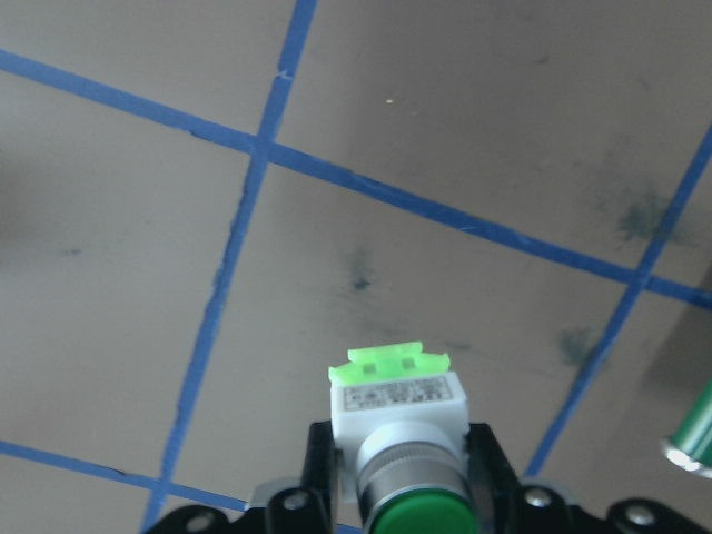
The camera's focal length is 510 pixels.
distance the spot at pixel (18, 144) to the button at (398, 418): 257 mm
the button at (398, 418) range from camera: 142 mm
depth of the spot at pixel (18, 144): 273 mm
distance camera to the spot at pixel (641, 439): 359 mm
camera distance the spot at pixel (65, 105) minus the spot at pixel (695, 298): -58 mm
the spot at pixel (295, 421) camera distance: 338 mm
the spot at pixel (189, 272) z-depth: 302 mm
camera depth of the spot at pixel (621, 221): 308 mm
